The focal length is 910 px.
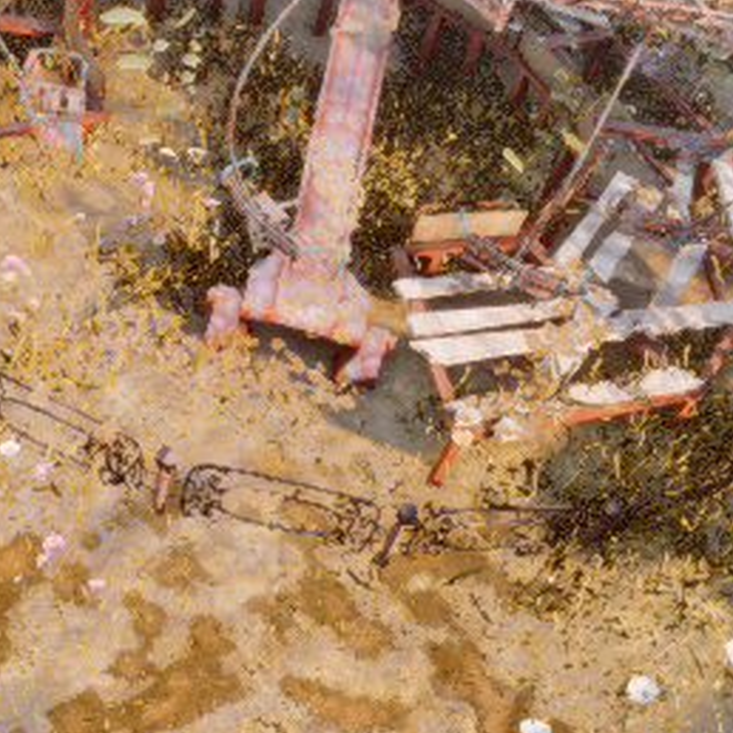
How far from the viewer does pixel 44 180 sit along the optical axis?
1022 centimetres

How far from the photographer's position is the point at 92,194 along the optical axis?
1029 cm

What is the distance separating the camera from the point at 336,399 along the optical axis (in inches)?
356

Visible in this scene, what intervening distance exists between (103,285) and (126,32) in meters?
5.10

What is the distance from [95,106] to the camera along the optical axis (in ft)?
33.7

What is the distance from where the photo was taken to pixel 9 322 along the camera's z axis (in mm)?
8546

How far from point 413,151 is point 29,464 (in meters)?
7.46

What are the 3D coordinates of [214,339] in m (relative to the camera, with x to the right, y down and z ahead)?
(-1.52, -0.22, 9.02)

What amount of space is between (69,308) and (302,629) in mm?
4013

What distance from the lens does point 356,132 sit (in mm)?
10275

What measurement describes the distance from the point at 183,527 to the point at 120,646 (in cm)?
123

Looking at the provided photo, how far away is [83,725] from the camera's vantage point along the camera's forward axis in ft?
19.8

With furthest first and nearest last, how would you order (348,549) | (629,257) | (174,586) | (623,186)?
1. (629,257)
2. (623,186)
3. (348,549)
4. (174,586)

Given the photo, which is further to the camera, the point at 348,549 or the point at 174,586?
the point at 348,549

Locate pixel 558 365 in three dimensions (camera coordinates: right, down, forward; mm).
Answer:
(1826, 36, 8935)

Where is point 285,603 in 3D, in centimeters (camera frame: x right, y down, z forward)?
(-67, 196, 723)

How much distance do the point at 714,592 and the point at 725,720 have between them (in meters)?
1.19

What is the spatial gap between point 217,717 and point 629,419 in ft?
18.5

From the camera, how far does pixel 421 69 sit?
1545 centimetres

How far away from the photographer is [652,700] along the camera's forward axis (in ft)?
23.0

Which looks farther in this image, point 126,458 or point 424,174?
point 424,174

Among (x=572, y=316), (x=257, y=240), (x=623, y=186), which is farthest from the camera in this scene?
(x=623, y=186)

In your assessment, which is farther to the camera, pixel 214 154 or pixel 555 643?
pixel 214 154
